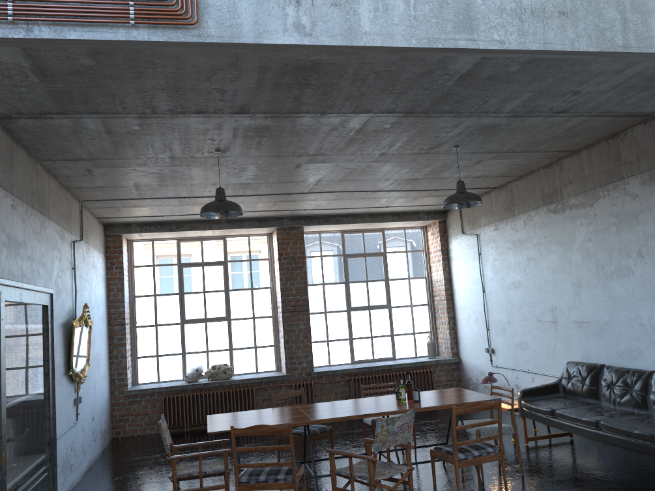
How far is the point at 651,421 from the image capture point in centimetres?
591

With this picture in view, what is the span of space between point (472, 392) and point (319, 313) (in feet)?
18.8

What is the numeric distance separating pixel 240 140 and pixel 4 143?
2.28m

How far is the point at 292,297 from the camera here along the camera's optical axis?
37.3 ft

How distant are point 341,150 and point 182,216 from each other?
454cm

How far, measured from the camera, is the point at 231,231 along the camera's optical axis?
11486mm

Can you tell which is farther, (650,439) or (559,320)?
(559,320)

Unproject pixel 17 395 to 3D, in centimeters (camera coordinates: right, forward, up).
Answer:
(-193, 358, -93)

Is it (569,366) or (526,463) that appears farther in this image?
(569,366)

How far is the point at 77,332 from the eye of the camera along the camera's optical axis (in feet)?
24.9

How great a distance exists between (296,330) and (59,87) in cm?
832

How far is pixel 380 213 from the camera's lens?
39.0ft

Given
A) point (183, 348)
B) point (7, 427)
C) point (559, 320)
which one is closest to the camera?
point (7, 427)

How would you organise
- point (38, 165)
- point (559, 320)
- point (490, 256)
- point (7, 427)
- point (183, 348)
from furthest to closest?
point (183, 348)
point (490, 256)
point (559, 320)
point (38, 165)
point (7, 427)

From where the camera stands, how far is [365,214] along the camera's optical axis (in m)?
11.8

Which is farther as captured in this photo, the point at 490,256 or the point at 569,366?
the point at 490,256

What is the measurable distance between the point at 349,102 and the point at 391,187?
17.8 feet

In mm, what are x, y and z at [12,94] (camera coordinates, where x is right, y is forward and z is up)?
(-1932, 3530, 924)

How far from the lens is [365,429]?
7.81 meters

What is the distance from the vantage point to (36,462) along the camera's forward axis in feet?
12.8

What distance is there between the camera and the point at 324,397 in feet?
36.9

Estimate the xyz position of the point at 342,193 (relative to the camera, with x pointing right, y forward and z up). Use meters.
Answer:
(0.25, 9.56, 0.87)

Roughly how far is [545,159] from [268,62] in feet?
19.8
